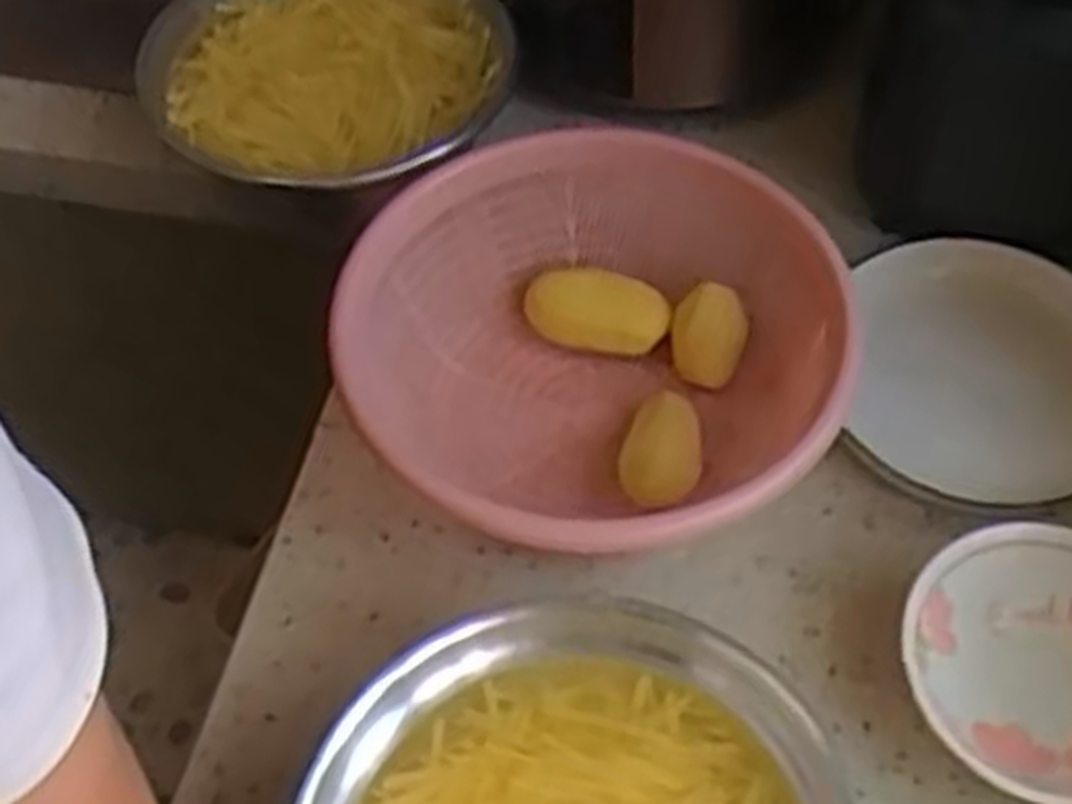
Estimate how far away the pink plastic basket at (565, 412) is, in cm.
79.2
